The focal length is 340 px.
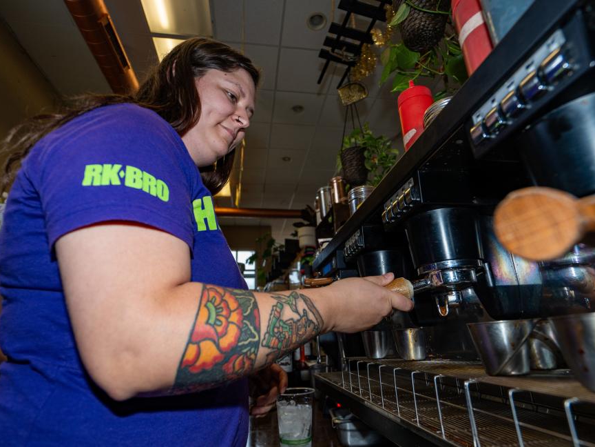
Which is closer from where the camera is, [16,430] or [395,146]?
[16,430]

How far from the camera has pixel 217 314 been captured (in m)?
0.41

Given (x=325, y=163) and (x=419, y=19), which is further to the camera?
(x=325, y=163)

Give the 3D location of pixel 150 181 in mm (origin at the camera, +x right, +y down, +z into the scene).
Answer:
(-176, -50, 409)

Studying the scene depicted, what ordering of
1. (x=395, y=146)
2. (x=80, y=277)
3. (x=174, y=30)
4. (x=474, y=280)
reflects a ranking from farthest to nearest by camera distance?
(x=395, y=146)
(x=174, y=30)
(x=474, y=280)
(x=80, y=277)

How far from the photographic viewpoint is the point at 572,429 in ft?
1.17

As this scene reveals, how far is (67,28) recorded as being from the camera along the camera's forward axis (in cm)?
248

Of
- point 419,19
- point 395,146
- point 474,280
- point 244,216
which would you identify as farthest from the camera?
point 244,216

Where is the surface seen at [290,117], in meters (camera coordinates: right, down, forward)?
(-0.08, -1.12, 3.66)

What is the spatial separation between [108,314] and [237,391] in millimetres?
364

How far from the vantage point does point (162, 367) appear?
14.5 inches

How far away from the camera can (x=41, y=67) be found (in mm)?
2821

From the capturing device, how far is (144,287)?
360 millimetres

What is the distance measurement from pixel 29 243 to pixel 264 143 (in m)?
3.83

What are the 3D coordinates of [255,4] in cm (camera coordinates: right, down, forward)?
(-29, -148, 232)

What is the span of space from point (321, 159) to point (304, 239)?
139cm

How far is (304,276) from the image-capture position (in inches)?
102

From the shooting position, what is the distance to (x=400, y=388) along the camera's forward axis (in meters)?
1.04

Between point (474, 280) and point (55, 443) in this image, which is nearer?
point (55, 443)

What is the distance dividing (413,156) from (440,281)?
0.26 m

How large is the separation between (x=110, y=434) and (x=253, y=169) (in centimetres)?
455

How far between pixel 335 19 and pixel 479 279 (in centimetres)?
237

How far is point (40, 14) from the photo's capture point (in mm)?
2347
